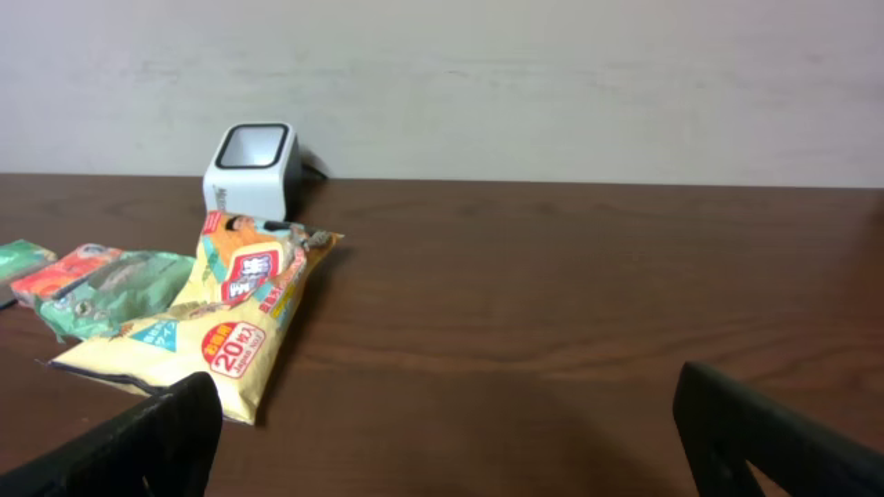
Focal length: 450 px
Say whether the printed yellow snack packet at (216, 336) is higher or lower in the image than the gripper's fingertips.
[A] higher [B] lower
[A] higher
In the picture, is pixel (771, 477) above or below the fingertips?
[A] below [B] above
[A] below
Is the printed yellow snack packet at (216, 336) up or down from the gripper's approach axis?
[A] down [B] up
[A] down
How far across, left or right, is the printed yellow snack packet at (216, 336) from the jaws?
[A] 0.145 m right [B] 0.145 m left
[B] 0.145 m left
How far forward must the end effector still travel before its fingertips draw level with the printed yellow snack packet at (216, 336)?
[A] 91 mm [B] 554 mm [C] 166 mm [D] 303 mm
[C] 166 mm
